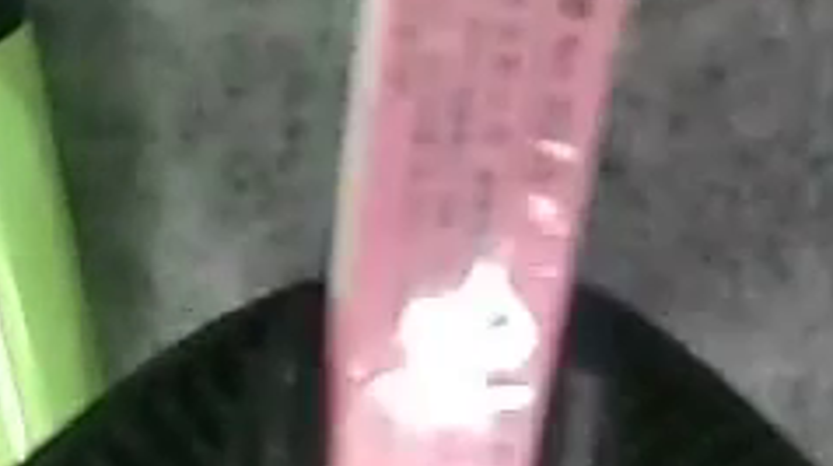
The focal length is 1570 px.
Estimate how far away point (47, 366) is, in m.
0.12
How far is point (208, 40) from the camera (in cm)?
11.8
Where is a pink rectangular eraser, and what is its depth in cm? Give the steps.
Pixel: (509, 22)
Edges: (354, 60), (606, 97)
Size in pixels = √((606 - 354)² + (97 - 60)²) = 255 px
True size ≈ 1.8 cm
Distance = focal length × true size / size in pixels = 1570 × 1.8 / 255 = 11.1 cm
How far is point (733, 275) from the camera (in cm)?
12.3
